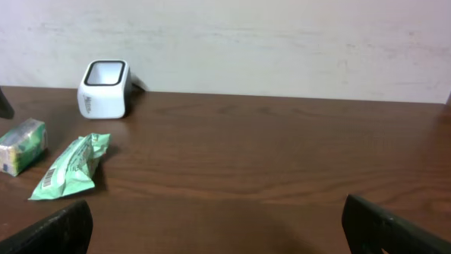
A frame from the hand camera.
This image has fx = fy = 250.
Question: Approach-axis distance from fingertips to the green packet seen at (x=67, y=179), please. Answer in inches. Number only.
Answer: 6.8

Question: How far must I translate sideways so my jaws align with the green packet seen at (x=67, y=179)? Answer in inches. Number only. Use signs: + is left.
Answer: 7.0

